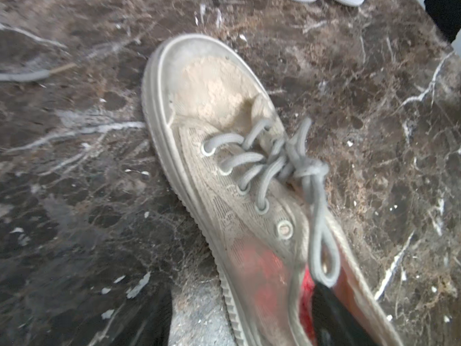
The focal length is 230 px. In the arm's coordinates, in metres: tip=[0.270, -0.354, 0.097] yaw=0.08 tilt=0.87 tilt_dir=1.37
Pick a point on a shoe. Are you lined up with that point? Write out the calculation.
Shoe: at (243, 176)
Going straight down, the gripper lands at: (204, 279)
Offset right in the image ~ 0.006 m
Offset up in the image ~ 0.054 m
Image right, in the arm's axes = (cos(yaw), sin(yaw)) = (cos(0.08), sin(0.08)) = (0.997, 0.080)
Image up, in the arm's axes = (-sin(yaw), cos(yaw)) = (-0.080, 0.997)
Move = offset right * image right + offset up * image up = 0.006 * (0.997, 0.080) + 0.054 * (-0.080, 0.997) = (0.002, 0.054) m
New position = tip + move = (0.270, -0.354) + (0.002, 0.054) = (0.272, -0.300) m
Length of the move = sqrt(0.002**2 + 0.054**2) = 0.054 m
Lined up (within 0.02 m)? 0.054 >= 0.02, so no
